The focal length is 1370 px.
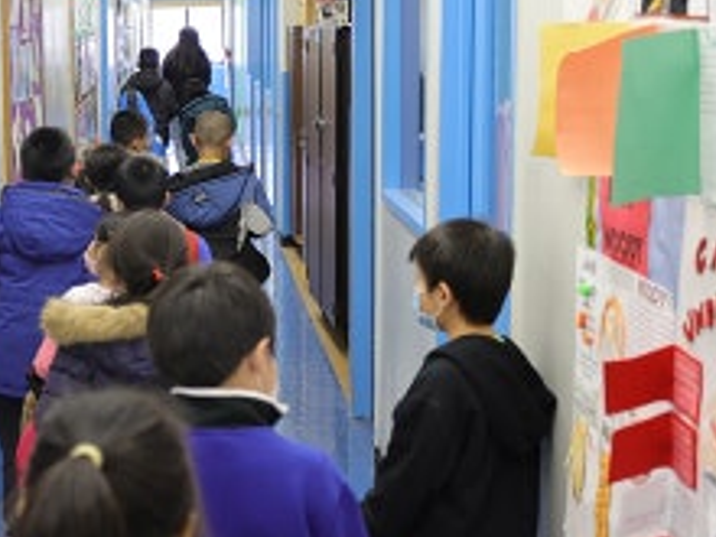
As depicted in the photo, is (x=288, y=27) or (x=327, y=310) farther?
(x=288, y=27)

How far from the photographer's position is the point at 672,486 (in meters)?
2.08

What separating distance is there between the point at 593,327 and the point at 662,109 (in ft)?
2.07

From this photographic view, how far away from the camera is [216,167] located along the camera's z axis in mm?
4857

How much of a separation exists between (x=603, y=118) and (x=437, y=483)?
86 cm

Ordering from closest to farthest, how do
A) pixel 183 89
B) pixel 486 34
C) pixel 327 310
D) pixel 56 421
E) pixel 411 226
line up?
pixel 56 421
pixel 486 34
pixel 411 226
pixel 327 310
pixel 183 89

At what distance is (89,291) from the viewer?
2.97 meters

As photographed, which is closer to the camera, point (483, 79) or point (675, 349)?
point (675, 349)

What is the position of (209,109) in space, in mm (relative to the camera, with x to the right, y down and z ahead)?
(-546, -589, 5037)

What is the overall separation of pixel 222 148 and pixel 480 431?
2562 millimetres

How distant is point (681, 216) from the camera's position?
2002 mm

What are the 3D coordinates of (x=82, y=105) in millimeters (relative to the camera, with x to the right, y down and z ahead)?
(-1694, -1003, 8316)

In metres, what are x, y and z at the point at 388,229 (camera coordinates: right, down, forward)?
(0.11, -0.15, 5.38)

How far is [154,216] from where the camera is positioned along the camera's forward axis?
288cm

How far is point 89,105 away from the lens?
29.0 ft

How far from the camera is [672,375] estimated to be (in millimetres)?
2059

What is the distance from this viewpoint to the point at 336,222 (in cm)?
737

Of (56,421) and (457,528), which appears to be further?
(457,528)

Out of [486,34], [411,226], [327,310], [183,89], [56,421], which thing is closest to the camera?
[56,421]

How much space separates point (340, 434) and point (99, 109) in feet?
14.6

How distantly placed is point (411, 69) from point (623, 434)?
3.44 meters

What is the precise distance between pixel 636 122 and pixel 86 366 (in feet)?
4.64

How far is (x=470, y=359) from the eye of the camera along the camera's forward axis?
2.62 m
